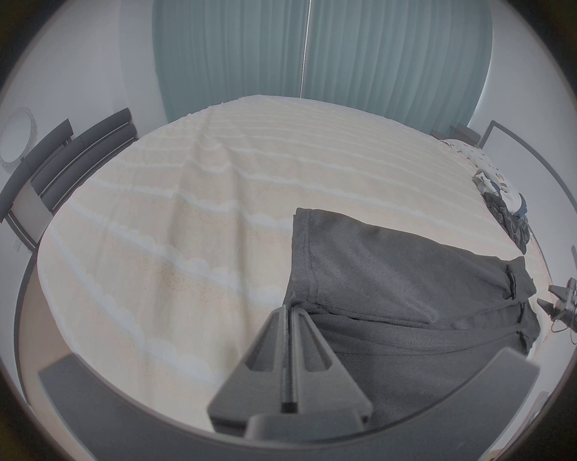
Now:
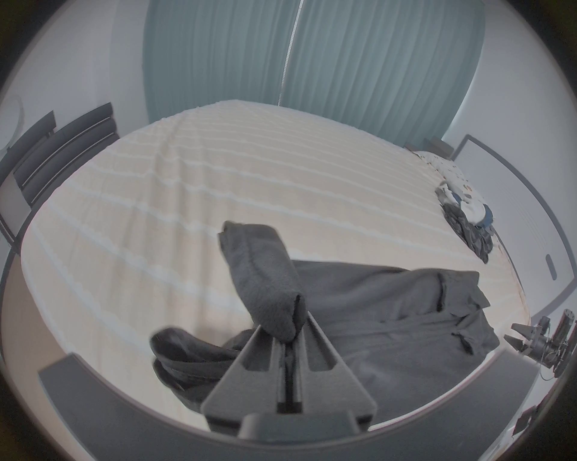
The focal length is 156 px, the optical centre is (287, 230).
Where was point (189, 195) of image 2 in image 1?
[247, 182]
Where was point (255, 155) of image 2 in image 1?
[305, 142]
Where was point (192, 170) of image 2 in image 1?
[242, 157]
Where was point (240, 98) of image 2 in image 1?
[260, 94]
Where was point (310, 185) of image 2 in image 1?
[372, 172]
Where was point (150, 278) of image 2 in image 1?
[217, 287]
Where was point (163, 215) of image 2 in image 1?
[220, 206]
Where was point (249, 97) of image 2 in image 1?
[270, 93]
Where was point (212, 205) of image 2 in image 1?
[279, 192]
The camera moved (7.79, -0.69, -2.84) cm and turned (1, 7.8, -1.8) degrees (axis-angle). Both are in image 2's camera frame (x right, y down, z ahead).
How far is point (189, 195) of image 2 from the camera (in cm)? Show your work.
Same point in image 1: (247, 182)
Lens distortion: too large to triangulate
Depth ≈ 21.9 cm
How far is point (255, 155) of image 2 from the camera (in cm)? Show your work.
Same point in image 1: (305, 142)
Lens distortion: too large to triangulate
Depth ≈ 34.4 cm
